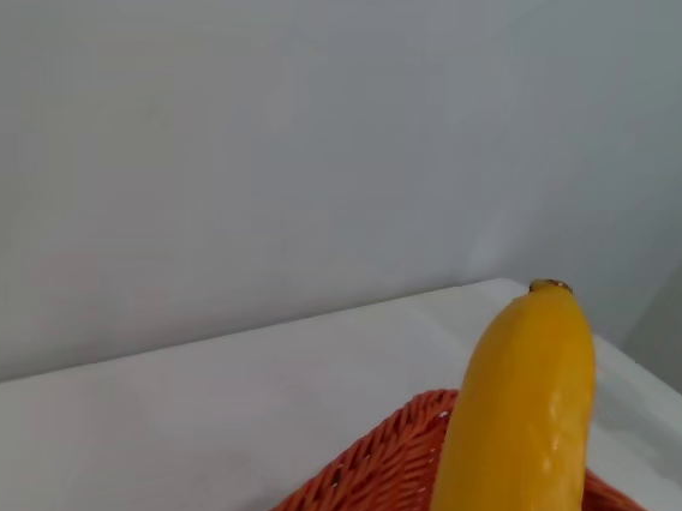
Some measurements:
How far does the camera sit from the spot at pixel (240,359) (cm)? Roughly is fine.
about 48 cm
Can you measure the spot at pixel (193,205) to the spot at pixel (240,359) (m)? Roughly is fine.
about 0.11 m
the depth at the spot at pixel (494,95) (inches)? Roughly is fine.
about 22 in
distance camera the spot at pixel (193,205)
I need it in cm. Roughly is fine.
about 42 cm
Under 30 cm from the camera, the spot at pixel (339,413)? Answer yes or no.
no
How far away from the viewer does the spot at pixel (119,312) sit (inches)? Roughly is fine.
about 17 in
